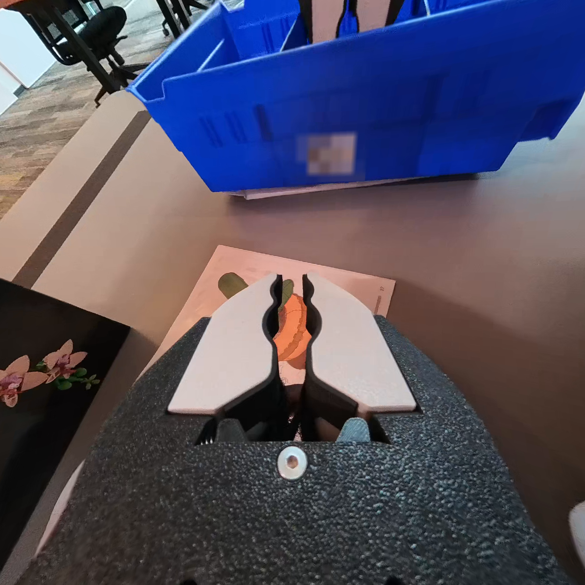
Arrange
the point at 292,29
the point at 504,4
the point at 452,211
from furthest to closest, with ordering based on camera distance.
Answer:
1. the point at 292,29
2. the point at 452,211
3. the point at 504,4

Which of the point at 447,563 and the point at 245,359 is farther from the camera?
the point at 245,359

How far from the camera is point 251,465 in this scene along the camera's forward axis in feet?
0.162

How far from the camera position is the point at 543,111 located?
154 mm

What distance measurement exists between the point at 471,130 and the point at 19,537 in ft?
1.425

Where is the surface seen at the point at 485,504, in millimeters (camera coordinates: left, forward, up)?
(-37, 47, -40)

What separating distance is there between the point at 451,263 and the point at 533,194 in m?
0.090

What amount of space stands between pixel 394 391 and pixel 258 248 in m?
0.198

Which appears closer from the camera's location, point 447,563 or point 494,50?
point 447,563

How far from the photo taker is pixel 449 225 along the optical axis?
0.202m

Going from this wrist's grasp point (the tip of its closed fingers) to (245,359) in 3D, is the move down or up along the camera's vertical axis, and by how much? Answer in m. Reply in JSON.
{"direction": "down", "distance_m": 0.030}

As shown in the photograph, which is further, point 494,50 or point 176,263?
point 176,263

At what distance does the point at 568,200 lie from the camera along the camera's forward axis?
186 mm

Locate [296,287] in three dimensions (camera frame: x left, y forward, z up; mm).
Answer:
(-4, 213, 4)

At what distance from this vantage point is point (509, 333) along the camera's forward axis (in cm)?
15.9

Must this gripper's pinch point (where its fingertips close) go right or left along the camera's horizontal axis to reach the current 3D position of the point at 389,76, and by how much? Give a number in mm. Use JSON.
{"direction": "right", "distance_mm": 59}

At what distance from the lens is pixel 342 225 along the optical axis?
9.02 inches

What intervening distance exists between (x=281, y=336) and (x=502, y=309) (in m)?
0.156

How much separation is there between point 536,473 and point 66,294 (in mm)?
429

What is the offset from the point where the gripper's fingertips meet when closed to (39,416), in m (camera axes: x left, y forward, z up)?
(0.184, 0.035, -0.099)

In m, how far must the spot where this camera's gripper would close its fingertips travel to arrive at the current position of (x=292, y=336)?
0.067

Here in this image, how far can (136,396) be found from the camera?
6.7cm

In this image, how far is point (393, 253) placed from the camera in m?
0.204

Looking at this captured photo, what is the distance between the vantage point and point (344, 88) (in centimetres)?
15.7

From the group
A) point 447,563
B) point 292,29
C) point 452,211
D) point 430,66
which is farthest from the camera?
point 292,29

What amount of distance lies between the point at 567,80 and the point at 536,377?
17.0 centimetres

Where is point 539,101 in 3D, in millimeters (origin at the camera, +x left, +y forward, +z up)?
(-150, 148, 115)
